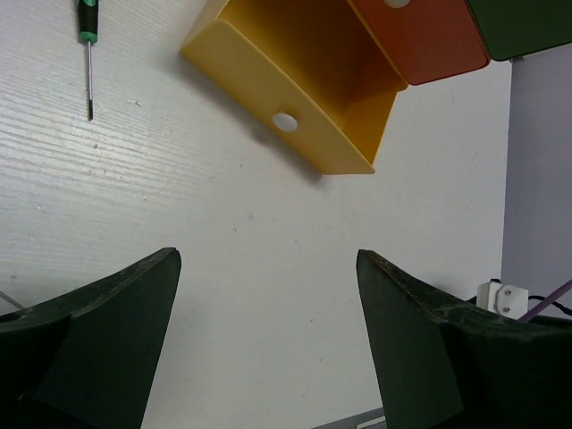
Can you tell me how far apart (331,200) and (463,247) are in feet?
1.14

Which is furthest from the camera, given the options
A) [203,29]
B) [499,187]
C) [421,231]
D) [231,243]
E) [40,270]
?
[499,187]

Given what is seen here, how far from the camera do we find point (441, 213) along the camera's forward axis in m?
0.55

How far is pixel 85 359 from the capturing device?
3.19 inches

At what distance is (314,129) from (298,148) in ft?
0.14

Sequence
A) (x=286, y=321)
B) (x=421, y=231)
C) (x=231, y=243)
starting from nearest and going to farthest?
(x=231, y=243), (x=286, y=321), (x=421, y=231)

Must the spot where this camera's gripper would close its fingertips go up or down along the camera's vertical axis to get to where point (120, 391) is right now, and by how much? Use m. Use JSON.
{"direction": "down", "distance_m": 0.032}

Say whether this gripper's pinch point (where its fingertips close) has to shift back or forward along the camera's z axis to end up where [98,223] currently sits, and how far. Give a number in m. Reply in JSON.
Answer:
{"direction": "forward", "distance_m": 0.081}

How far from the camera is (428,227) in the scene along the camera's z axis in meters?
0.52

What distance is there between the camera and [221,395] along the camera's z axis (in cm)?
29.0

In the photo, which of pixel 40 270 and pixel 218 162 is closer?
pixel 40 270

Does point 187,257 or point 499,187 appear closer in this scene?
point 187,257

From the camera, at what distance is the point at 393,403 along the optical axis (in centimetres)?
10.2

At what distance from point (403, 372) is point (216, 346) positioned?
221 mm

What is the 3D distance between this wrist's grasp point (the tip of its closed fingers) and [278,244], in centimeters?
18.1

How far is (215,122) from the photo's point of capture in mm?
286

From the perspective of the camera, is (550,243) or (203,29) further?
(550,243)

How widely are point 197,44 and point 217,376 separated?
0.844ft

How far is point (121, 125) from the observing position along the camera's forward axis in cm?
23.9

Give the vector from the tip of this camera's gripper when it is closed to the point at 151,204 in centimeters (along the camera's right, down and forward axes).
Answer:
(-8.7, -2.7, 10.3)

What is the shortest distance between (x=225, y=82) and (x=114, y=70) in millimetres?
81

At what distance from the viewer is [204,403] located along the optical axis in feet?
0.92

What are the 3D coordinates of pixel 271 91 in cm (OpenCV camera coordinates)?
(-0.6, -9.6, 26.7)

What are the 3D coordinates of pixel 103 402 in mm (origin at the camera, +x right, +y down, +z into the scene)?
(-45, 47, 89)

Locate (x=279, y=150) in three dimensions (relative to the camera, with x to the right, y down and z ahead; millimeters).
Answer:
(0, -63, 331)

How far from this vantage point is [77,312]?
3.17 inches

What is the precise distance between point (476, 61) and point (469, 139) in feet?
1.23
